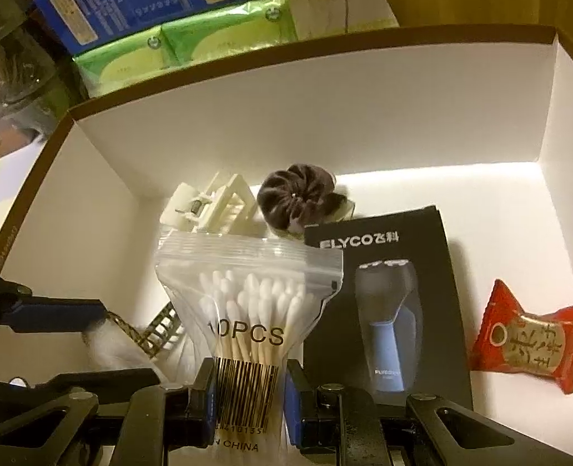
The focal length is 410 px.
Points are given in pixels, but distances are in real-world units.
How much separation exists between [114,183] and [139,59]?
161 mm

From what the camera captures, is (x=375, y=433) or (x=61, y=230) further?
(x=61, y=230)

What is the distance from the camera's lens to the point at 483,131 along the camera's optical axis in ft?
0.81

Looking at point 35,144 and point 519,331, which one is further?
point 35,144

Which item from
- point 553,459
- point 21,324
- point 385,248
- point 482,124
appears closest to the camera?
point 553,459

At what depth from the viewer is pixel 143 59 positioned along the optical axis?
384 millimetres

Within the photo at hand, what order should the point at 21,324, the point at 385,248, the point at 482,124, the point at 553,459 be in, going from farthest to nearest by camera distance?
the point at 482,124 > the point at 385,248 > the point at 21,324 > the point at 553,459

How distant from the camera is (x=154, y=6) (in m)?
0.34

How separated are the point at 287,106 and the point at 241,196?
70 mm

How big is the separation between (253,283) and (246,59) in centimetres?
15.2

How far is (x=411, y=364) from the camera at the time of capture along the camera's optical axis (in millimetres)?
169

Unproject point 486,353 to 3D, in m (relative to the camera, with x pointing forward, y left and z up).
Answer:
(0.190, -0.104, -0.059)

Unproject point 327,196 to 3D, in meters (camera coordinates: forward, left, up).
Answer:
(0.250, -0.025, 0.022)

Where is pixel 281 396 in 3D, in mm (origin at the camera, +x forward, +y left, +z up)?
(121, 1, -50)

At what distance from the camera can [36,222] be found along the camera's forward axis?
0.744ft

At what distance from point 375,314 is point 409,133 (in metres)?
0.13

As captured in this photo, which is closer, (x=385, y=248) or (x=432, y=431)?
(x=432, y=431)

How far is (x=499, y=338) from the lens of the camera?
7.28 inches

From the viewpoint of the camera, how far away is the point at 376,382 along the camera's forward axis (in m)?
0.17

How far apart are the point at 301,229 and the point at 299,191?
0.088ft

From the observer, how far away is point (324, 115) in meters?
0.26

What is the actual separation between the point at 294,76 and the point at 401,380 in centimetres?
17.4

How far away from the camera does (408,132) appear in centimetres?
25.8
